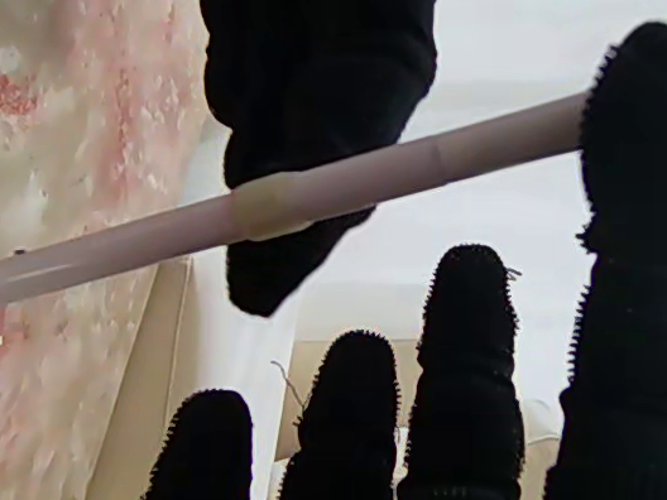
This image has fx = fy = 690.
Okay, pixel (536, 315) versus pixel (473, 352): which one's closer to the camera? Pixel (473, 352)
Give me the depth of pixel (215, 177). ~664 mm
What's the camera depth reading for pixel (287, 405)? ~562 mm
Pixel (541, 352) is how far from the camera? ~578 mm
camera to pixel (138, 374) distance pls ~588 mm
